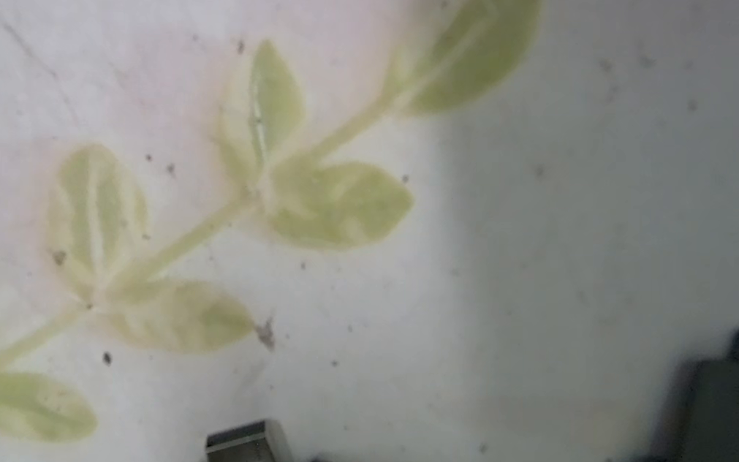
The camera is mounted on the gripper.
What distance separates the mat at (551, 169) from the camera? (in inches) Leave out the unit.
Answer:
3.5
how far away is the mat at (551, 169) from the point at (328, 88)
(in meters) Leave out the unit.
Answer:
0.039
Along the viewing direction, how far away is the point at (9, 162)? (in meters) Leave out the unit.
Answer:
0.069
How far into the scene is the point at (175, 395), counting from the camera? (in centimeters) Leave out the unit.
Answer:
8.7
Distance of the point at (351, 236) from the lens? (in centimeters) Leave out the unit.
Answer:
8.5
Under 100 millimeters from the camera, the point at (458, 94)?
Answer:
yes
